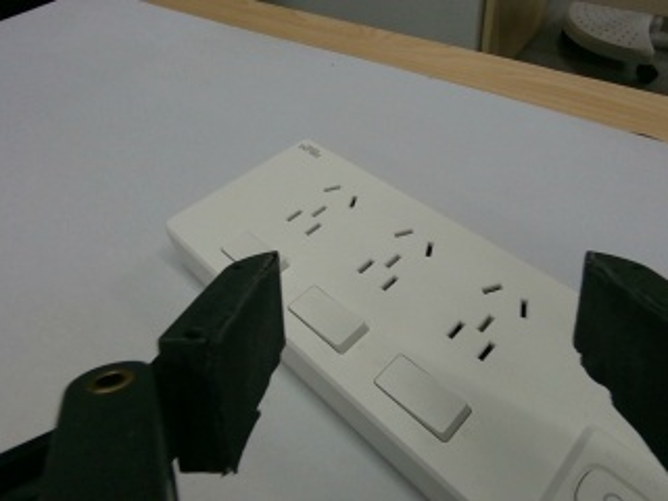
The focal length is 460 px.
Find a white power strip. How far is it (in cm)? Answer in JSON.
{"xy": [428, 322], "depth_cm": 16.0}
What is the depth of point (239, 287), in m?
0.080
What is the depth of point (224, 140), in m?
0.282
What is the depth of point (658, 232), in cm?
22.1
